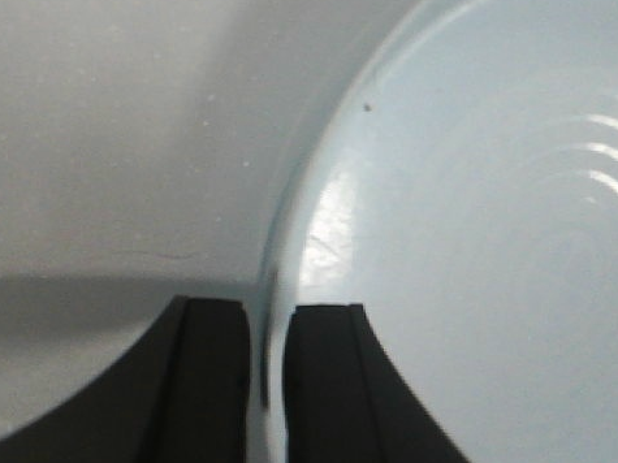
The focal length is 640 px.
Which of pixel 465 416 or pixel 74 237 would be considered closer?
pixel 74 237

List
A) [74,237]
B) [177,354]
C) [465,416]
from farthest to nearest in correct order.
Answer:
[465,416], [74,237], [177,354]

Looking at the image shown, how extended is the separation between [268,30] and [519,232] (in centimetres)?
7.9

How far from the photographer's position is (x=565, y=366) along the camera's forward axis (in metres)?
0.177

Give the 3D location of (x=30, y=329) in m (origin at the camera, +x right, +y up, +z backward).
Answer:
(-0.053, -0.019, -0.120)

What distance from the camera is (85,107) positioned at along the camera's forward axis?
0.370 ft

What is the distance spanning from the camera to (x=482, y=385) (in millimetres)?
166

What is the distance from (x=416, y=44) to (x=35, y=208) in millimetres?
84

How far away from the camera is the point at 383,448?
79mm

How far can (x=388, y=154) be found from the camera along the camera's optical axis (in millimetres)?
139

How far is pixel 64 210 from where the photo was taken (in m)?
0.116

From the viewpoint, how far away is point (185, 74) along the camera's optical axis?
0.391ft

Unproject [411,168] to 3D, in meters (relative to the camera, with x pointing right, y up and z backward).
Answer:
(0.023, 0.014, -0.142)

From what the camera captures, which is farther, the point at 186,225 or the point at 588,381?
the point at 588,381

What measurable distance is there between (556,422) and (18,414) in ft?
0.448

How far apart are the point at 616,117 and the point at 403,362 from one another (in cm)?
8.0

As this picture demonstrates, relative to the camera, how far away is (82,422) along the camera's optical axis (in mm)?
75

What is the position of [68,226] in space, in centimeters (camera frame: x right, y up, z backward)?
(-4.5, 0.1, -11.8)

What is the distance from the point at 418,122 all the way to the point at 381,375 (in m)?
0.065

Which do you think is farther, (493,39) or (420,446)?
(493,39)

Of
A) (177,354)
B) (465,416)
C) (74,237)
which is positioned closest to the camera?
(177,354)

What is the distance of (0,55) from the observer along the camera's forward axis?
10.5cm
